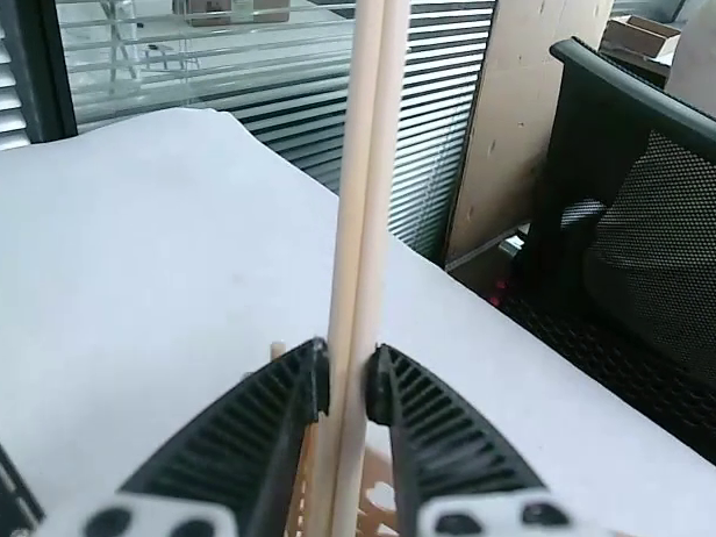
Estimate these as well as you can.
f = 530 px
Need to know how much deeper the surface at (x=86, y=407) is than the surface at (x=145, y=512). (Unit: m)

0.284

So how far away from us is the surface at (x=259, y=408) in this picture, in m?

0.105

Range to the surface at (x=549, y=423), in m?

0.406

Please determine whether the surface at (x=443, y=137) is closer to the camera than the surface at (x=183, y=99). (Y/N)

N

What's the depth of the surface at (x=435, y=424) in this frame, in m?

0.101

Determine the distance from the surface at (x=183, y=99) to the surface at (x=145, y=512). (Unit: m)

0.744

Between the surface at (x=435, y=424) and the surface at (x=259, y=408), how far is it, in m?

0.034

